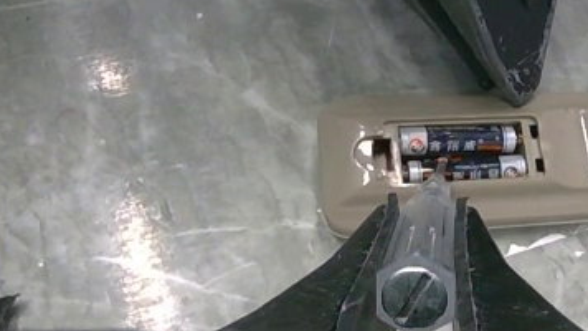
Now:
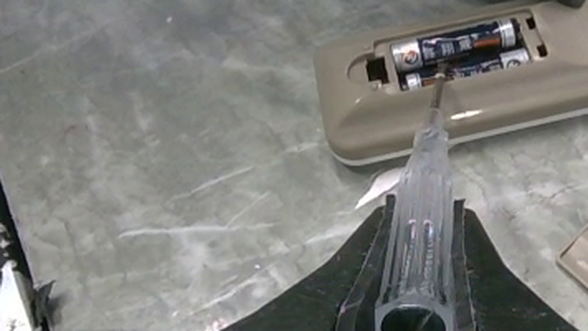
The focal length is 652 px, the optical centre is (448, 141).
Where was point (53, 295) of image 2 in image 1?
[15, 303]
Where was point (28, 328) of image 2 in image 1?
out of view
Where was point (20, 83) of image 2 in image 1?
[23, 32]
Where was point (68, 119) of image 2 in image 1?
[66, 99]
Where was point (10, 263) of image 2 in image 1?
out of view
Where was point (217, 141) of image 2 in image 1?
[215, 185]
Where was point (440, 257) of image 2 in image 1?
moved
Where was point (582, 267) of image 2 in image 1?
out of view
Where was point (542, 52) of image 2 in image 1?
moved
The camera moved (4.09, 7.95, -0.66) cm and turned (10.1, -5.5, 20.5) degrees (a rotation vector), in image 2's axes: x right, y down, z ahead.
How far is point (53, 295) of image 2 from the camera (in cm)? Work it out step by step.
Same point in image 1: (15, 303)
Lens distortion: small
Corrected for the turn = (15, 303) rotated by (-10.1, 5.5, -20.5) degrees = (173, 556)
Disparity in y = 556 − 295 = 261 px
Pixels from centre = 556 − 141 = 415 px
Depth = (focal length × move down − pixels from centre × move ahead) ÷ disparity = (652 × 7.95 − 415 × (-0.66)) ÷ 261 = (5183.4 − (-273.9)) ÷ 261 = 5457.3 ÷ 261 = 20.9 cm
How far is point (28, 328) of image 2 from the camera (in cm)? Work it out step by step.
Same point in image 1: out of view, so can't triangulate
Depth ≈ 20.2 cm
